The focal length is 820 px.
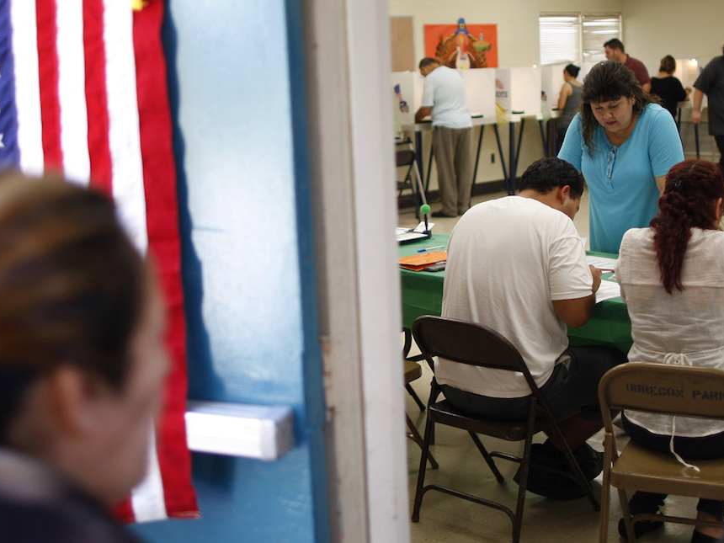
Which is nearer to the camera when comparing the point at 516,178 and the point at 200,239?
the point at 200,239

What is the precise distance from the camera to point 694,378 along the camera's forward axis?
2.01 meters

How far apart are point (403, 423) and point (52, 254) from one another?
1054 millimetres

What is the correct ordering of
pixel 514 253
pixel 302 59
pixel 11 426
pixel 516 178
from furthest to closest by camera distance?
pixel 516 178, pixel 514 253, pixel 302 59, pixel 11 426

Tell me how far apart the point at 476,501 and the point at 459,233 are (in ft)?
2.72

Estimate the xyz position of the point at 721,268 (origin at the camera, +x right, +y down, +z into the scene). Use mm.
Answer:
(963, -9, 2173)

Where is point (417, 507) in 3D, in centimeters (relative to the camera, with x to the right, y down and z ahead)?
(18, 77, 268)

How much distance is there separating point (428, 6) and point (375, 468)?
334 inches

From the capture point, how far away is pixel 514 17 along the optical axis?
10242 mm

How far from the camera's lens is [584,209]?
8.47 metres

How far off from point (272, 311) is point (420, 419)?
2.25 meters

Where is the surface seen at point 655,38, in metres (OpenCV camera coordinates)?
(4.19, -3.33, 11.59)

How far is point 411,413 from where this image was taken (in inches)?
142

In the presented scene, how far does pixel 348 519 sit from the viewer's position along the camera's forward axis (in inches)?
58.5

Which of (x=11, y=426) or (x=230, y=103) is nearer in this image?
(x=11, y=426)

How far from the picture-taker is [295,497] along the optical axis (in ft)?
4.75

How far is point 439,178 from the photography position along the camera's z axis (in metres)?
8.46

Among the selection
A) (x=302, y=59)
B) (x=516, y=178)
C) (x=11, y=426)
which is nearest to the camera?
(x=11, y=426)

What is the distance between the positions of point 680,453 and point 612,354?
51cm

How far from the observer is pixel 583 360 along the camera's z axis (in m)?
2.58

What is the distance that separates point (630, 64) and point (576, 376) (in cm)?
715

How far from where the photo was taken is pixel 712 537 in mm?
2276

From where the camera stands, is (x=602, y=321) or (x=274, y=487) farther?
(x=602, y=321)
